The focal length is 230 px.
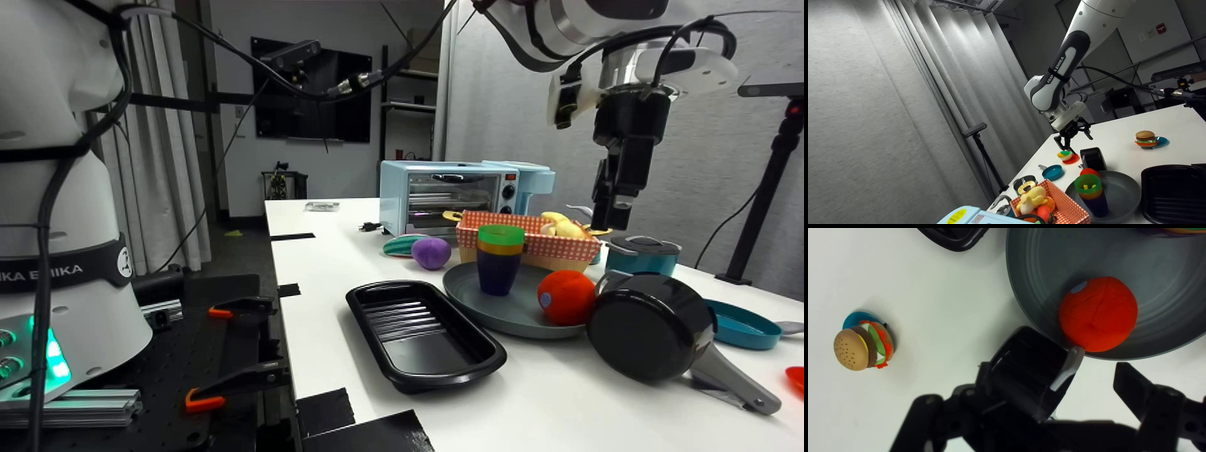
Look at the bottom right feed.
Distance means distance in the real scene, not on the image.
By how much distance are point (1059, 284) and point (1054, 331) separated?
61 millimetres

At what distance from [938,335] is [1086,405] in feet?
0.826

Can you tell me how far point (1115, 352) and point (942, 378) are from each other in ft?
0.888

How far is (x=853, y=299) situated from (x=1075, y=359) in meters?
0.376

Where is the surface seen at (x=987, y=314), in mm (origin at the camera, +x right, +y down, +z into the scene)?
(-30, -39, 336)

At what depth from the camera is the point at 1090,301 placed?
0.225 m

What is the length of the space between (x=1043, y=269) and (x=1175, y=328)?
0.169 meters

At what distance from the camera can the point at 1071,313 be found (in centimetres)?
23.9

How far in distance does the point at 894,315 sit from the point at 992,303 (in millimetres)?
172

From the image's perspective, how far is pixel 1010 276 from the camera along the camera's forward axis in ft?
0.910

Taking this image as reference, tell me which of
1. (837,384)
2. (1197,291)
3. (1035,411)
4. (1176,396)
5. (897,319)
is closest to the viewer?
(1176,396)

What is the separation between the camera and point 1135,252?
0.874ft

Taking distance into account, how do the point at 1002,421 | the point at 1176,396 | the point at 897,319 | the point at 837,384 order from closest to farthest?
the point at 1002,421 < the point at 1176,396 < the point at 897,319 < the point at 837,384

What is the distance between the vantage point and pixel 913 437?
85 millimetres

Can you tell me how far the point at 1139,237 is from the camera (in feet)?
0.858

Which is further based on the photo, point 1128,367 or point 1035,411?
point 1035,411

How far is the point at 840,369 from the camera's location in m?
0.442

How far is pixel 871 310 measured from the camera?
384 millimetres

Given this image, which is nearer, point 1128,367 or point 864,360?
point 1128,367

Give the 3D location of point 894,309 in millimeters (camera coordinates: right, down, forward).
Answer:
(-185, -51, 373)

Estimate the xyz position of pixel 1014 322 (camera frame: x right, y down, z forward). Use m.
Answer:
(0.010, -0.026, 0.329)

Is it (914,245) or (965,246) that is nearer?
(965,246)

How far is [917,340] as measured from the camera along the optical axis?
379 millimetres
